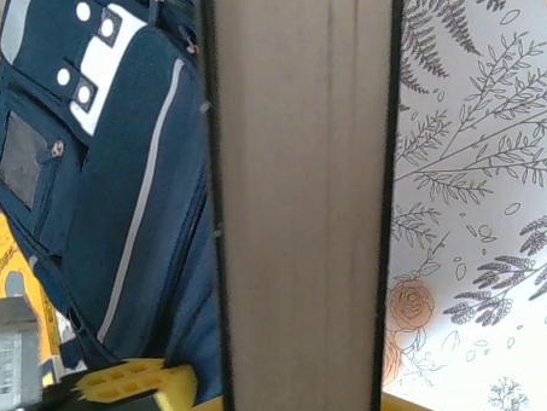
Depth of the spot at pixel <507, 134> from the viewer? Report lengths in centimeters. Number only.
=> 21.8
Estimate depth: the spot at pixel <449, 272>. Report lengths in centimeters. Number only.
=> 23.6
Which has the larger distance to the camera, the spot at pixel <493, 15> or the spot at pixel <201, 313>?
=> spot at pixel <201, 313>
depth of the spot at pixel <535, 119>
Report lengths in centimeters. Number only.
=> 21.0
